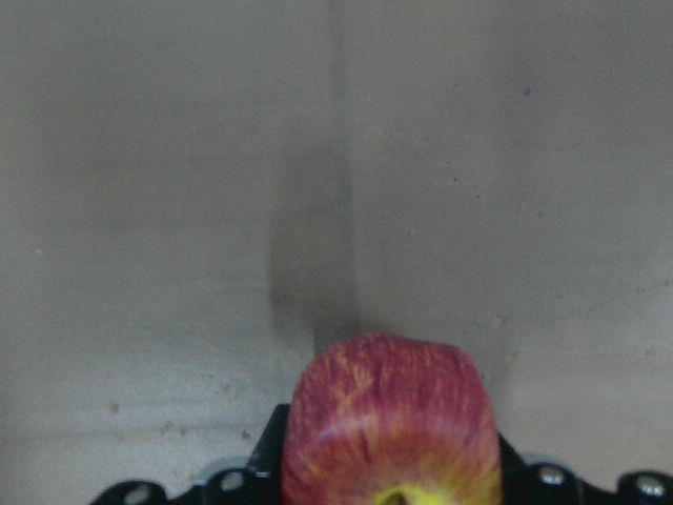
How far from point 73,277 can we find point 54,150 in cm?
4.3

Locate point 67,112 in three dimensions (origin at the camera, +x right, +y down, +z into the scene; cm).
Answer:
(-8.9, -4.7, 16.1)

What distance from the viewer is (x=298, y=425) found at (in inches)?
4.72

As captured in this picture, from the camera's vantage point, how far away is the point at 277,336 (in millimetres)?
171

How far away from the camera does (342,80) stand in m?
0.16

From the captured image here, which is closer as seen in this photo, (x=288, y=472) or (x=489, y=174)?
(x=288, y=472)

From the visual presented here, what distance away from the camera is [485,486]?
0.11 metres

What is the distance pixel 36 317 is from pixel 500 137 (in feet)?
0.56

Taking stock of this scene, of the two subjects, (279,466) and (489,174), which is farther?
(489,174)

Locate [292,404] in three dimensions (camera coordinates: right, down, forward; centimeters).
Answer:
(-1.2, 4.0, 13.0)

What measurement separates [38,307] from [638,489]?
7.17 inches

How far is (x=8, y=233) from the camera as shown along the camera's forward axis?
166mm

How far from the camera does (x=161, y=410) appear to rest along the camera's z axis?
17.3 cm

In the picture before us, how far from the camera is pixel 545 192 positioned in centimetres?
16.7

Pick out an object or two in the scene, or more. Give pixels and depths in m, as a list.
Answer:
- apple [389, 426]: 0.112 m

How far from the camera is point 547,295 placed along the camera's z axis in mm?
171

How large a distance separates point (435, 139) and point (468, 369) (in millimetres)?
77
